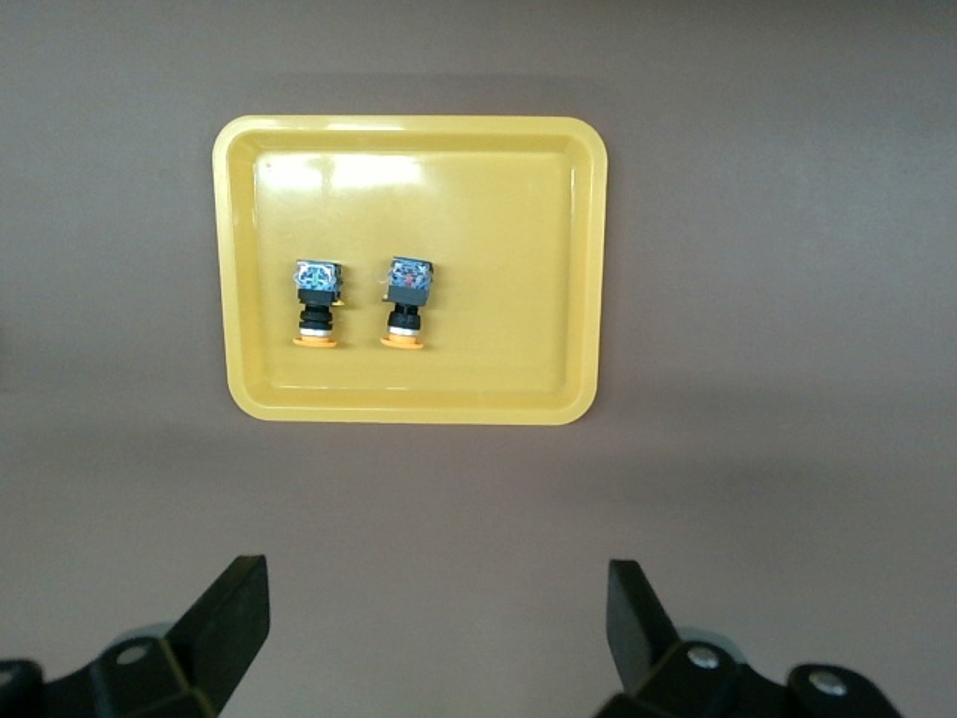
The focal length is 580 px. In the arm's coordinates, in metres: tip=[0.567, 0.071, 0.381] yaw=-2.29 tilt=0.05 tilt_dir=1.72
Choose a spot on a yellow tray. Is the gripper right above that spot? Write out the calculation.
Yellow tray: at (489, 198)
Where the gripper would land: (479, 362)
Error right in the picture ≈ 0.011 m
Error up in the picture ≈ 0.148 m
Picture right, in the arm's axes = (cos(yaw), sin(yaw)) = (cos(-2.29), sin(-2.29)) = (-0.659, -0.752)
Picture up, in the arm's axes = (-sin(yaw), cos(yaw)) = (0.752, -0.659)
Move = error right × picture right + error up × picture up = 0.011 × (-0.659, -0.752) + 0.148 × (0.752, -0.659) = (0.104, -0.106) m
New position = tip + move = (0.567, 0.071) + (0.104, -0.106) = (0.671, -0.035) m
Length of the move = √(0.104² + (-0.106)²) = 0.148 m
Lined up (within 0.02 m)? 0.148 ≥ 0.02, so no
